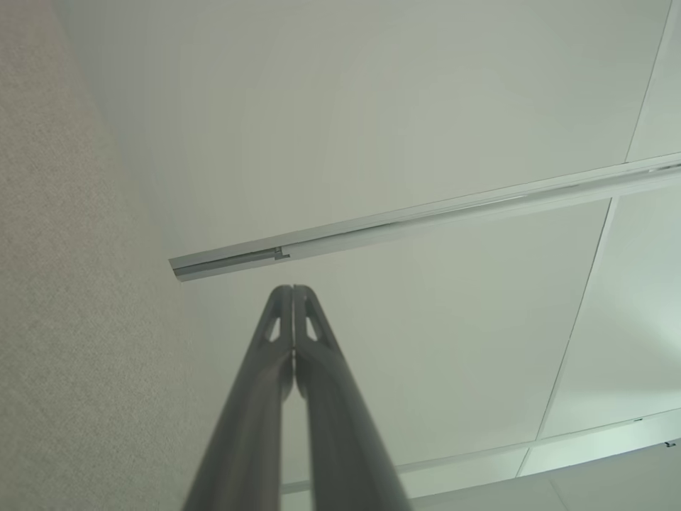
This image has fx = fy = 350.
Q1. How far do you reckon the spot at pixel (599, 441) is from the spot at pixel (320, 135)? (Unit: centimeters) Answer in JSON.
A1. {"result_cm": 150.8}

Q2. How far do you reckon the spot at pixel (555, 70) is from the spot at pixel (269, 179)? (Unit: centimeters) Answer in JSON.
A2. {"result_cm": 56.9}

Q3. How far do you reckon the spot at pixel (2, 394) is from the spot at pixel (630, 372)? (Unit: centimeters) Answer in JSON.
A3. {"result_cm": 153.1}

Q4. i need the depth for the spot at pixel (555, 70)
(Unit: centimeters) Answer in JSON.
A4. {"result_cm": 69.1}

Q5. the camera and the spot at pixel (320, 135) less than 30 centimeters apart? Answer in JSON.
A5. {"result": false}

